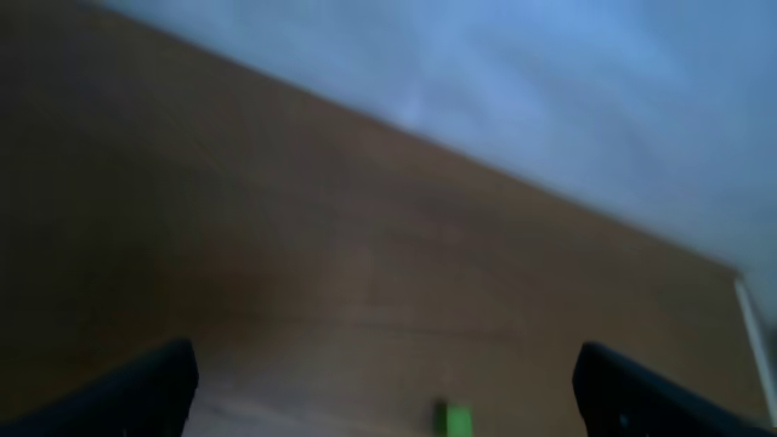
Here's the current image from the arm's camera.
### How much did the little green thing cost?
Can't tell from the photo.

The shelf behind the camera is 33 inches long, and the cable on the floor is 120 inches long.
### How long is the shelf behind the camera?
The shelf behind the camera is 33 inches long.

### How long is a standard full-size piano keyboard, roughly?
About 48 inches (122 cm).

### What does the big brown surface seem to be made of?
Probably wood.

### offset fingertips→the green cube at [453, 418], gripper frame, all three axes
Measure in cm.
5.9 cm to the right, 26.6 cm down and 18.5 cm forward in the gripper frame.

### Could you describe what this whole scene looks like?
It is a dim, blurry view of a broad brown surface, with a pale bluish area beyond its slanted edge. A small bright green block shape sits near the bottom, and two black gripper fingers poke in from the lower corners.

